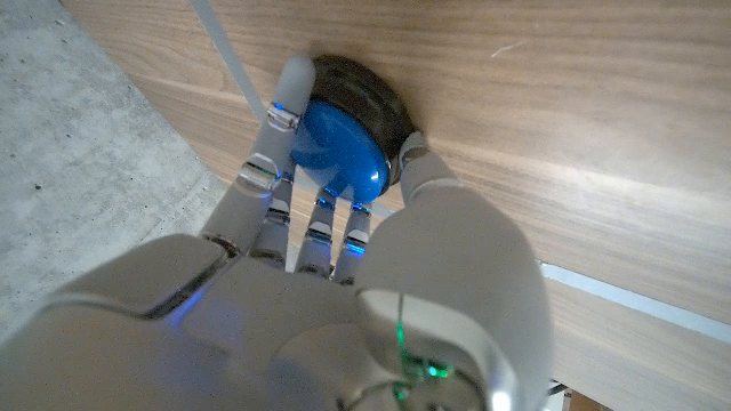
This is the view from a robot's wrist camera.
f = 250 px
Of the wooden table @ 594,126 and the spot at pixel 181,166, which lies nearer to the camera? The wooden table @ 594,126 is nearer.
Of the spot at pixel 470,39 and the spot at pixel 105,252, which lies nearer to the camera? The spot at pixel 470,39 is nearer.
Of the spot at pixel 145,159 and the spot at pixel 362,30, which lies nearer to the camera? The spot at pixel 362,30 is nearer.
The spot at pixel 470,16 is how far from the camera? 9.6 cm from the camera.
How far into the scene is the spot at pixel 608,139, counting from the camera? The depth is 10.3 cm.
Tell me how far it is between the spot at pixel 105,252 and the wooden table @ 594,126. ~49.9 cm
The spot at pixel 608,139 is how far from the spot at pixel 181,166? That's roughly 47.0 cm.
